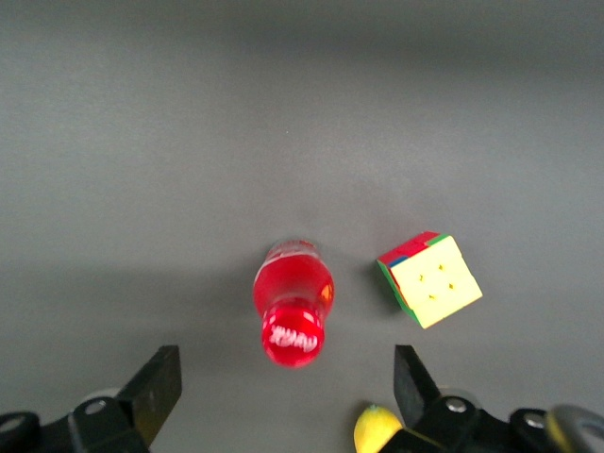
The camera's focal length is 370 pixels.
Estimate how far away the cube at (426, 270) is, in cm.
30.8
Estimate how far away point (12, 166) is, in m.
0.32
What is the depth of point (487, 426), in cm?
9.3
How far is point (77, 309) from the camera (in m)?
0.33
